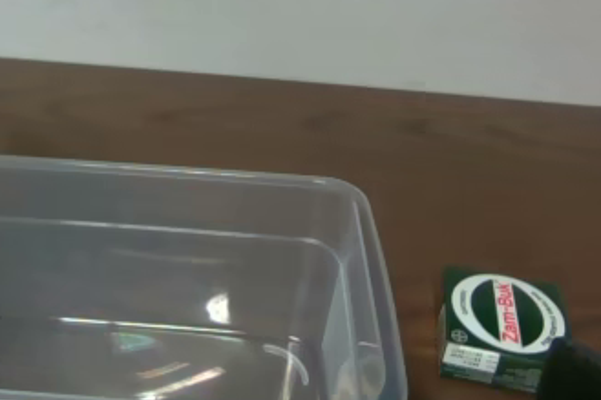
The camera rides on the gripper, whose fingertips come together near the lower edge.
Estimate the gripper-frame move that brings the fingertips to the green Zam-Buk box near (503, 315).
13.1 centimeters right / 12.4 centimeters down / 17.2 centimeters forward.
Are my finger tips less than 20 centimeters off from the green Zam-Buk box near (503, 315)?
No
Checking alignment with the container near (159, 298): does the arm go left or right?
left
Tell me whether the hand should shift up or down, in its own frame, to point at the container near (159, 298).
Down.
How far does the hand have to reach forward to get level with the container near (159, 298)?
18.0 centimeters.
